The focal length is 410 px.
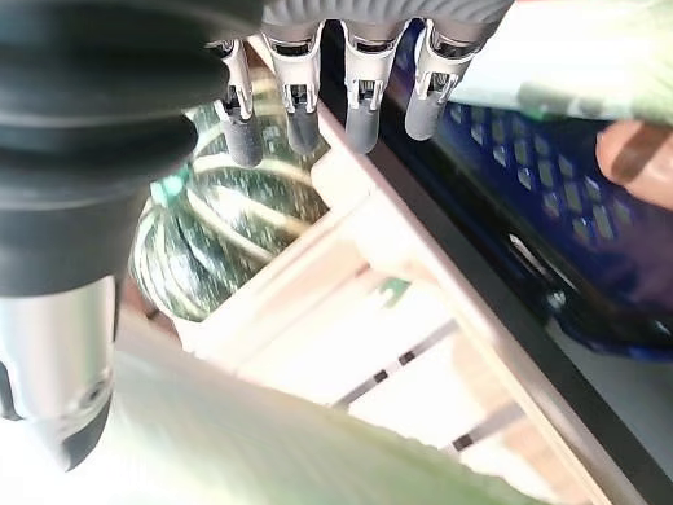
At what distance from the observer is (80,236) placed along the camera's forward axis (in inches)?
2.17

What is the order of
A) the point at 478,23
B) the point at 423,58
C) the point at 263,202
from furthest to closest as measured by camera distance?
1. the point at 263,202
2. the point at 423,58
3. the point at 478,23

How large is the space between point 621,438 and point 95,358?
228 millimetres

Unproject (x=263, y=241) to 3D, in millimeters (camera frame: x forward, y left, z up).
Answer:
(311, 56, 8)

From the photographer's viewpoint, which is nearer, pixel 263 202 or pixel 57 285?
pixel 57 285

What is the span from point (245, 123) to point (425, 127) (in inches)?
2.72

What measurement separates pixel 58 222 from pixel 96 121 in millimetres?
15

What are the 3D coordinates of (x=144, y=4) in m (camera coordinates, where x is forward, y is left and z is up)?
(0.044, 0.021, 0.027)

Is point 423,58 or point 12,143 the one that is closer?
point 12,143

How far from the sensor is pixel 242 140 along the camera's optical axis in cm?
15.0

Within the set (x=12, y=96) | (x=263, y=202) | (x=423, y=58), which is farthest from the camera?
(x=263, y=202)

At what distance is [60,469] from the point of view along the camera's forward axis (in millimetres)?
76

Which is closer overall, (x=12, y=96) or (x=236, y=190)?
(x=12, y=96)

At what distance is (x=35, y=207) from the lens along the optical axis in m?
0.050

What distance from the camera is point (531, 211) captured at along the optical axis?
0.325 metres

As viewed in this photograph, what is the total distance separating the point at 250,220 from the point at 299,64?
200mm

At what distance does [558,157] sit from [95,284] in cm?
38.3

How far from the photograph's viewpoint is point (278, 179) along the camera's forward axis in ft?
1.009

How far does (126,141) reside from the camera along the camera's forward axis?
51 mm

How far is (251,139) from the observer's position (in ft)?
0.497

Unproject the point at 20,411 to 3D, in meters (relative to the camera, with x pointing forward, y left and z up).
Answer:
(0.065, 0.050, -0.025)

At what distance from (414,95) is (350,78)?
0.024 m

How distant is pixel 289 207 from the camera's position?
0.303m
